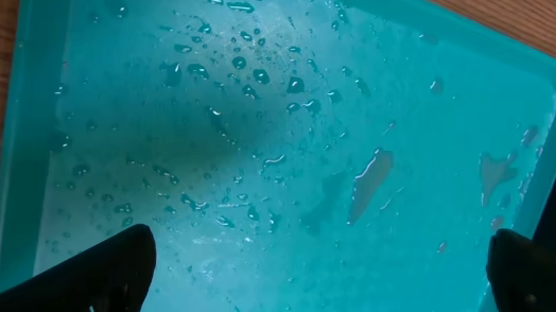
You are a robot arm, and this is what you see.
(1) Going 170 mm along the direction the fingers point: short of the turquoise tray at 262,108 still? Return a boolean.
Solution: False
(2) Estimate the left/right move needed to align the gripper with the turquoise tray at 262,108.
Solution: It comes to 35 mm to the left.
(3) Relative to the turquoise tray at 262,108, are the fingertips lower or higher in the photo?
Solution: The fingertips are lower in the photo.
